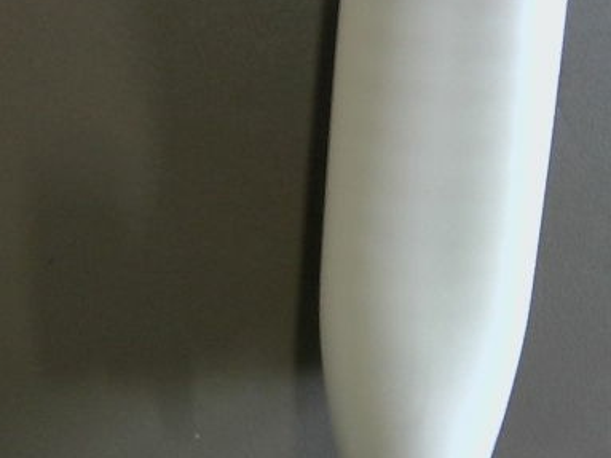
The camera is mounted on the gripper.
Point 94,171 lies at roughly 19 cm from the camera.
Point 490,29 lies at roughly 12 cm from the camera.
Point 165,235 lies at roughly 19 cm from the camera.
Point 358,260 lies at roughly 13 cm from the camera.
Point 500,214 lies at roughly 13 cm from the camera.
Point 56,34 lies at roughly 18 cm from the camera.
